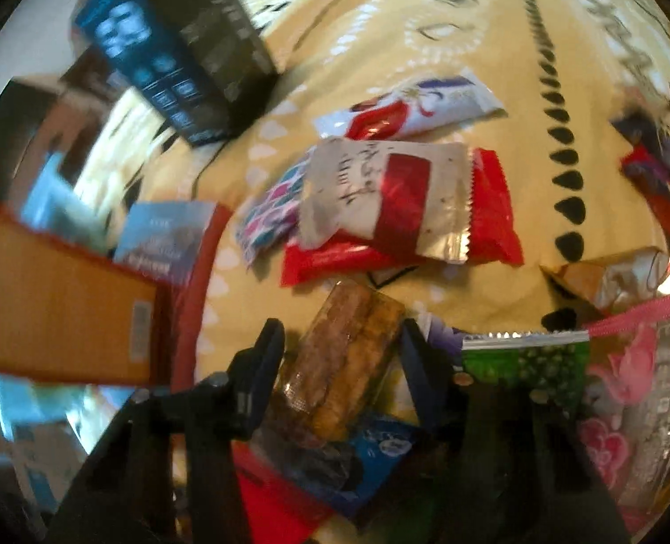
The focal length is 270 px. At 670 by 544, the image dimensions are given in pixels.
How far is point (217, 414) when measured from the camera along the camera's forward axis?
0.209ft

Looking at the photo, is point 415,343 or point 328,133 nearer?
point 415,343

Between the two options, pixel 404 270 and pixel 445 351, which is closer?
pixel 445 351

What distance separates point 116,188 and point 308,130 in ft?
0.975

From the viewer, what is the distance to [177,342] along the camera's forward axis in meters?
0.138

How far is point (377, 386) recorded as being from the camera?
0.097m

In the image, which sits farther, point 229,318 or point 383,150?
point 229,318

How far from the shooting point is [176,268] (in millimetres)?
149

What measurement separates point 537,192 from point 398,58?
0.413 feet

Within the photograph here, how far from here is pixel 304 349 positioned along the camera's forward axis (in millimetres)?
103

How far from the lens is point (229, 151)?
6.71 inches

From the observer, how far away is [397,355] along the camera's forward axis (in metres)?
0.102

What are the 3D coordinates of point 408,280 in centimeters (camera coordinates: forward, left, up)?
(10.8, -3.0, -0.4)

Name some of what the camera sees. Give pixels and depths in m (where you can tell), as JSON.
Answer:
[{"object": "red packet", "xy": [492, 220], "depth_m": 0.090}, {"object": "pink bag", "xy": [630, 379]}, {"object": "clear-wrapped brown snack bar", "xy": [345, 362]}, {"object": "white-and-red packet", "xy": [385, 202], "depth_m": 0.090}]

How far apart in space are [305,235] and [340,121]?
0.066 metres

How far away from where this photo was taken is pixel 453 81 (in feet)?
0.356

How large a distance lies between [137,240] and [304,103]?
158 millimetres

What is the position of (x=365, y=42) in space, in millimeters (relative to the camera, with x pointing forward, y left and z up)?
(155, -23, 176)
